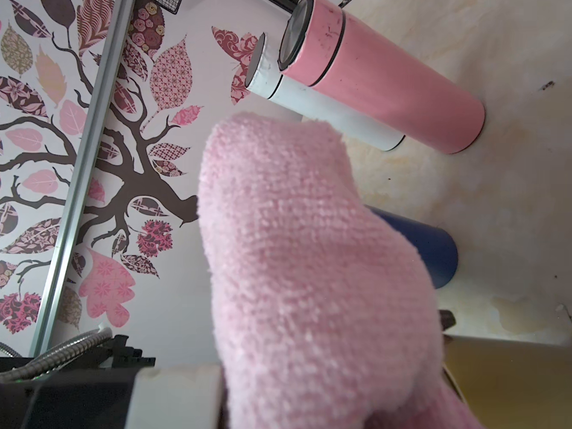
### By how much does the camera's distance to the surface at column 64, row 201 exceed its distance to the surface at column 209, row 375?
A) 0.55 m
B) 0.35 m
C) 0.85 m
D) 0.23 m
A) 0.55 m

### The surface at column 452, row 133 vs the surface at column 138, row 415: how much deeper into the scene is the first?
A) 0.11 m
B) 0.22 m
B) 0.22 m

### distance camera the surface at column 125, row 401
A) 0.07 m
B) 0.04 m
C) 0.12 m
A) 0.07 m

### From where this photo was taken, how far away is the surface at column 10, row 179?
A) 0.84 m
B) 0.58 m
C) 1.21 m
B) 0.58 m

### From this vantage point, how far off is the surface at column 126, row 217?
A) 0.67 m
B) 1.25 m
C) 2.33 m
D) 0.36 m
A) 0.67 m

### Next, the distance between the surface at column 452, row 133 and the surface at column 138, row 415.
A) 0.33 m
B) 0.20 m
A) 0.33 m

